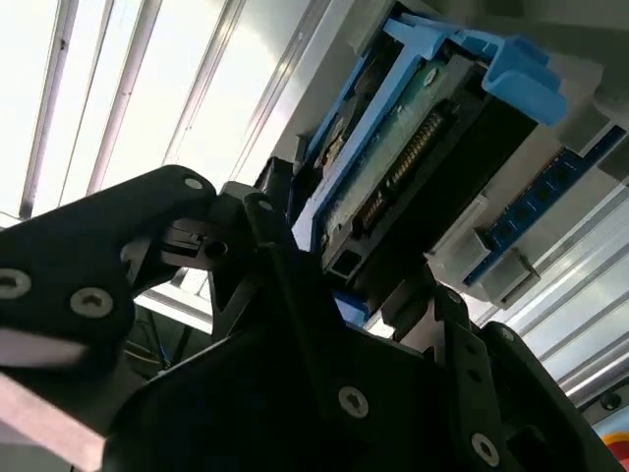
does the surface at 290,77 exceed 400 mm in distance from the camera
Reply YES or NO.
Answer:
NO
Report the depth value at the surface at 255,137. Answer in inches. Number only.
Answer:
10.6
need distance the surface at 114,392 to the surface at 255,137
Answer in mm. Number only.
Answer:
228
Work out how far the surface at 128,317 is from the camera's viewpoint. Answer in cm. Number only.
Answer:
6.4
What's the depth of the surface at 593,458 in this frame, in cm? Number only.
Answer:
8.2
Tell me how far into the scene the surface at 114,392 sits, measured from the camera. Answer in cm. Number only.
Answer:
6.1
